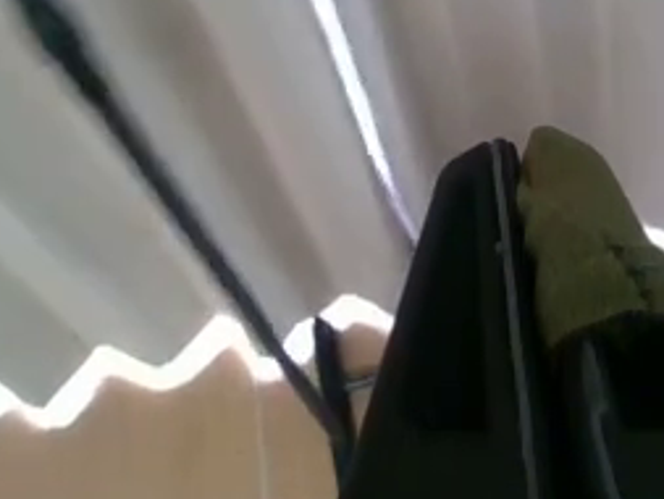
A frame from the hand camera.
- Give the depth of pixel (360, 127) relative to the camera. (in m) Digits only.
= 0.927
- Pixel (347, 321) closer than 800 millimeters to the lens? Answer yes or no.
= no
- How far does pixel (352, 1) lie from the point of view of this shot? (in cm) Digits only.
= 76.3
